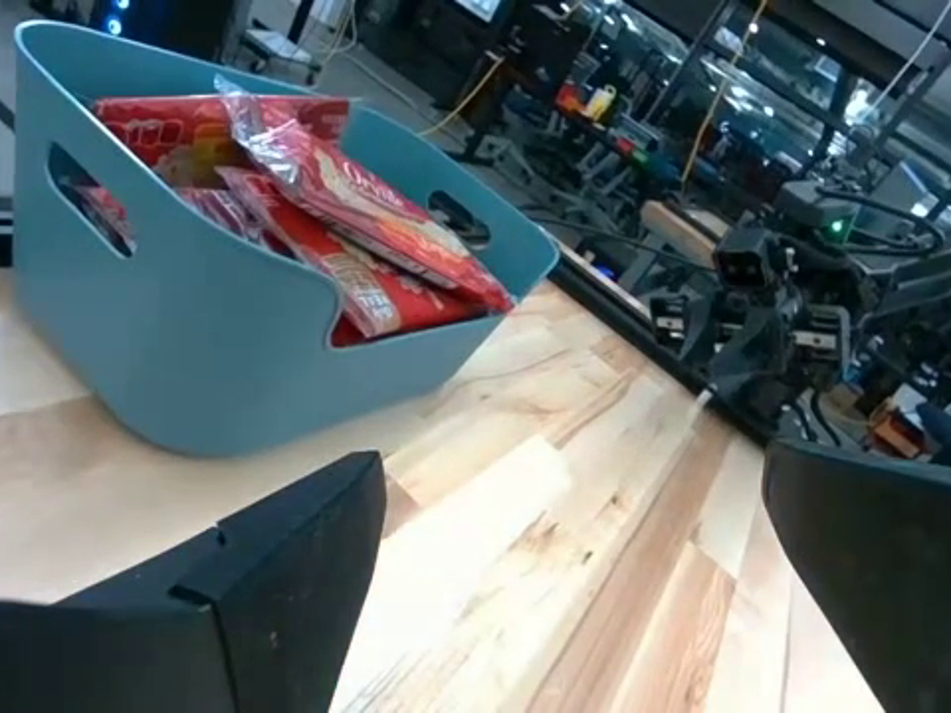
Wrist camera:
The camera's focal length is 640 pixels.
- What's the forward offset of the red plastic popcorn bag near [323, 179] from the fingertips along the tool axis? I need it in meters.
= 0.238
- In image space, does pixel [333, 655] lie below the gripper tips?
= yes
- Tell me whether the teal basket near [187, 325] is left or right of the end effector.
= left
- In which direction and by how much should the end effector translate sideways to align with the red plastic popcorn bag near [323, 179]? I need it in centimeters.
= 10.6 to the left
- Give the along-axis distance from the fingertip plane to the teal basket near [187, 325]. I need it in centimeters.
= 14.6
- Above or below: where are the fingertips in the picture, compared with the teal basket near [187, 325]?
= below
